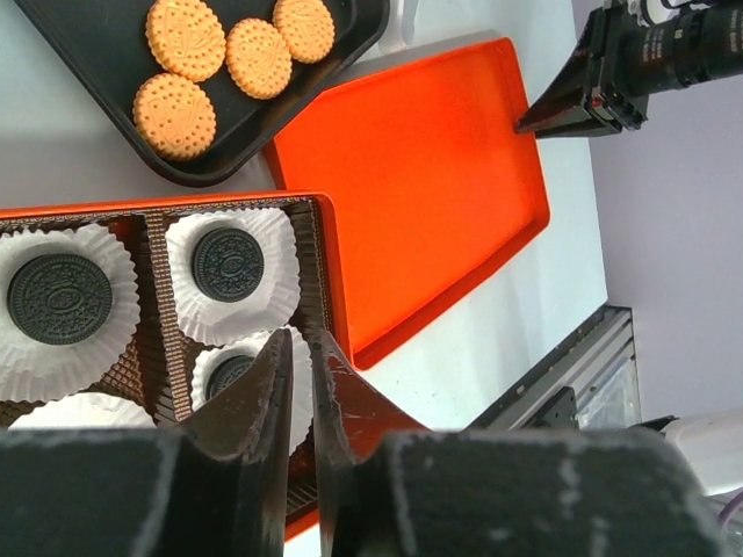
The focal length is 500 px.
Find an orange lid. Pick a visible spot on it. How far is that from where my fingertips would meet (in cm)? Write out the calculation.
Where the fingertips would meet: at (301, 339), depth ≈ 14.9 cm
Orange lid: at (401, 144), depth ≈ 41.8 cm
Forward = object depth - fingertip depth = 41.8 - 14.9 = 26.9 cm
Right of the fingertips ≈ 8.1 cm
Down from the fingertips ≈ -13.2 cm
Total distance = sqrt(forward^2 + right^2 + down^2) = sqrt(26.9^2 + 8.1^2 + (-13.2)^2) = 31.0 cm
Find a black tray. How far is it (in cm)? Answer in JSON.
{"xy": [89, 29], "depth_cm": 26.4}
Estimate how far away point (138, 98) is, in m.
0.272
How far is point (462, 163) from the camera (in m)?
0.470
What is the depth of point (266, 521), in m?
0.066
